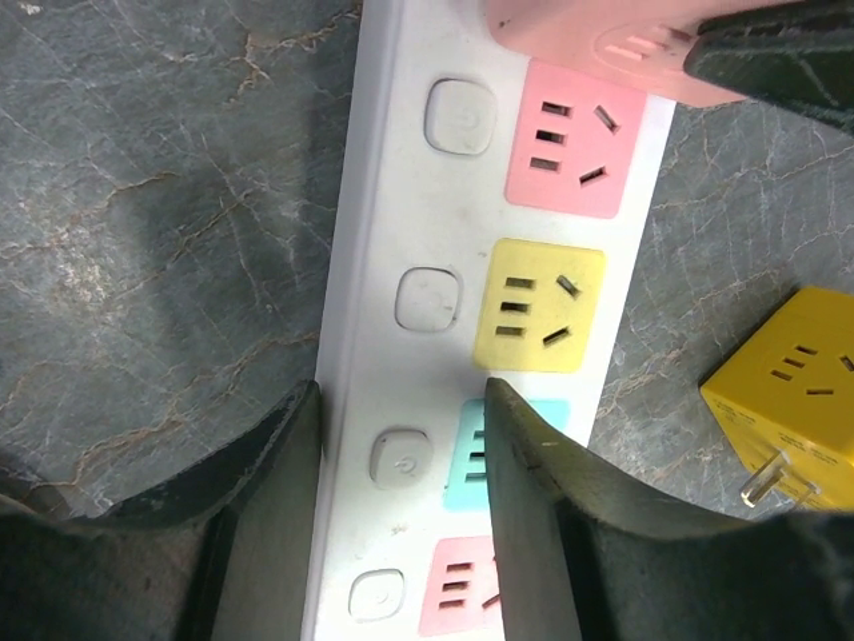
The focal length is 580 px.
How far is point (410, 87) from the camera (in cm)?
12.0
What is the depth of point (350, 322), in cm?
13.2
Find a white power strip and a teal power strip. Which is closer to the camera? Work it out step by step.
White power strip: pixel (426, 212), depth ≈ 12.9 cm
Teal power strip: pixel (465, 493), depth ≈ 15.5 cm
Depths: 12.9 < 15.5
Answer: white power strip
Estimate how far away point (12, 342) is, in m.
0.137
